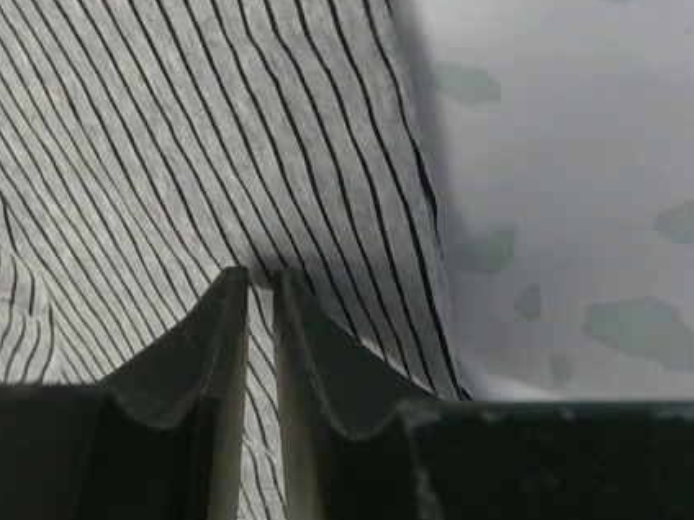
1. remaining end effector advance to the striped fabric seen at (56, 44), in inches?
1.4
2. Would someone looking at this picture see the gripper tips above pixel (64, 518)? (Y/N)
Y
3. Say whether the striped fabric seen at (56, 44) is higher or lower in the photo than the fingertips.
higher
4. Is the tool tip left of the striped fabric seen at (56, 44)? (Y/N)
N
